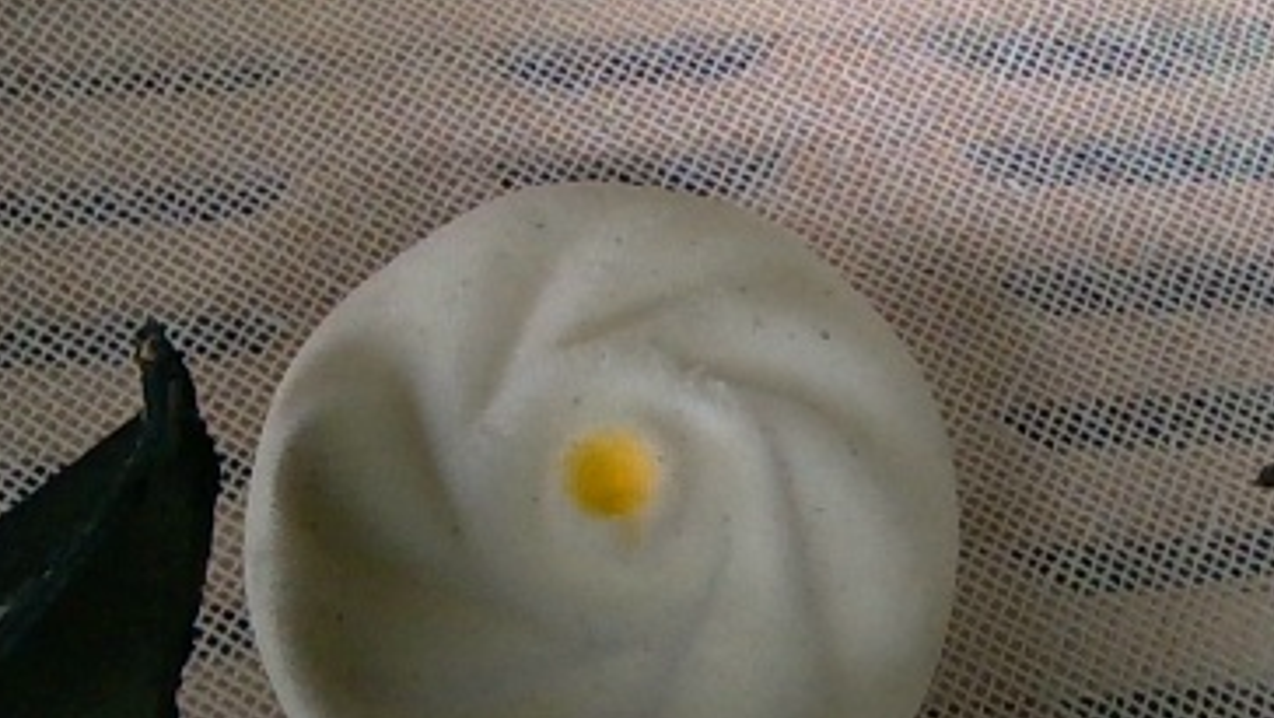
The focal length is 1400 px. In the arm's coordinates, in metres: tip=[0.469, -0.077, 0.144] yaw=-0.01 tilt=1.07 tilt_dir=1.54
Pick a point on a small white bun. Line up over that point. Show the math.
Small white bun: at (603, 495)
Spot straight below the gripper: (783, 445)
Offset right in the image ≈ -0.013 m
Offset up in the image ≈ -0.005 m
Image right, in the arm's axes = (cos(yaw), sin(yaw)) = (cos(-0.01), sin(-0.01)) = (1.000, -0.010)
Image up, in the arm's axes = (-sin(yaw), cos(yaw)) = (0.010, 1.000)
Move = offset right × image right + offset up × image up = -0.013 × (1.000, -0.010) + (-0.005) × (0.010, 1.000) = (-0.013, -0.005) m
New position = tip + move = (0.469, -0.077) + (-0.013, -0.005) = (0.456, -0.082) m
Distance to move = √((-0.013)² + (-0.005)²) = 0.014 m
Already lined up (within 0.02 m)? 0.014 < 0.02, so yes
